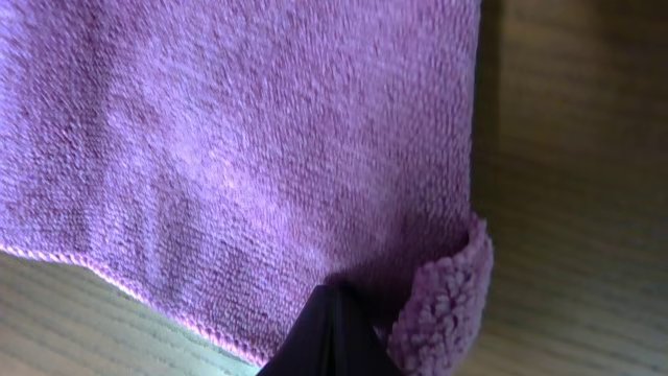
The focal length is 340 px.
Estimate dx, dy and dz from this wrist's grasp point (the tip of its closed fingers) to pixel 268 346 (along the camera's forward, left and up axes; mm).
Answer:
(7, 19, -13)

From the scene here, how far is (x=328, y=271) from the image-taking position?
95 mm

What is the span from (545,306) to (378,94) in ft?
0.239

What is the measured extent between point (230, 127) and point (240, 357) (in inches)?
2.79

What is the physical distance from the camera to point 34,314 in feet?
0.412

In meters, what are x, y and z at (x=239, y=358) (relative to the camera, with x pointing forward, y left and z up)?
(0.111, 0.030, -0.057)

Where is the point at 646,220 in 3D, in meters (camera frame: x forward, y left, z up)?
(0.082, -0.078, -0.008)

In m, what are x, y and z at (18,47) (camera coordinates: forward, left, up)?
(0.101, 0.094, 0.042)

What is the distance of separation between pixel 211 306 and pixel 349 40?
8.7 centimetres

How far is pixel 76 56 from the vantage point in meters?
0.101

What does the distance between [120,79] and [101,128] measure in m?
0.017

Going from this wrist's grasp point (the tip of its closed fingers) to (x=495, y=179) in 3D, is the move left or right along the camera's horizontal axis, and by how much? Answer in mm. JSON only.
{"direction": "right", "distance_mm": 43}

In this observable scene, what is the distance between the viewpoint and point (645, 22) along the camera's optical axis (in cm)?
7.4

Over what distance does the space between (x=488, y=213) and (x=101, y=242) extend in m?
0.118

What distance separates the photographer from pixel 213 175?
98 millimetres

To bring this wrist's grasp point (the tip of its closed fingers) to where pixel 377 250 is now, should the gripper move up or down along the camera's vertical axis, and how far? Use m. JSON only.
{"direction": "up", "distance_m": 0.018}

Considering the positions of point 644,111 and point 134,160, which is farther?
point 134,160

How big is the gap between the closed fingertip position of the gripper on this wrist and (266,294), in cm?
2.0

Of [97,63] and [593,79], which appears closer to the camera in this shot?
[593,79]

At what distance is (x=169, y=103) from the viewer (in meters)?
0.097

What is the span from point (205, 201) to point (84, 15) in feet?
0.213

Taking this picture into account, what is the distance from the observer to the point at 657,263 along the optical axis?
0.084 metres

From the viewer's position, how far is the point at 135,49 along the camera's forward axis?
3.84 inches

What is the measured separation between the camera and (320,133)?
0.091 meters
